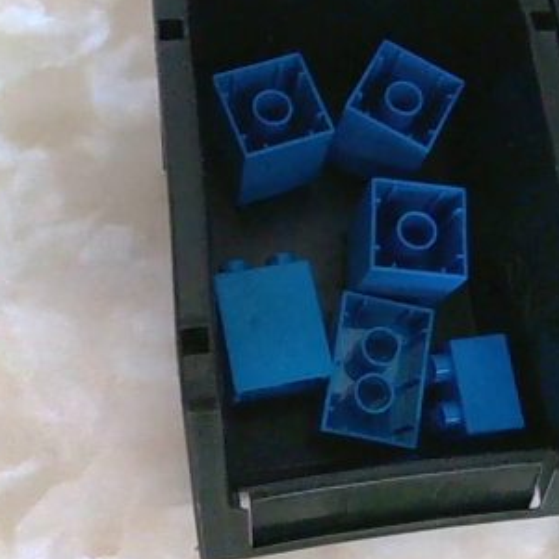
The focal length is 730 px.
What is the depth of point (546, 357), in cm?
22.4
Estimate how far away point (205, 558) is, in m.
0.21
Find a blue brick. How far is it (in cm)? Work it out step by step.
Position in the image: (383, 337)
Edges: (368, 439), (390, 302)
Size in the image = √((390 - 368)² + (439 - 302)²) = 139 px
True size ≈ 4.7 cm
Depth = focal length × true size / size in the image = 730 × 4.7 / 139 = 24.7 cm
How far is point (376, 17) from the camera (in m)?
0.25
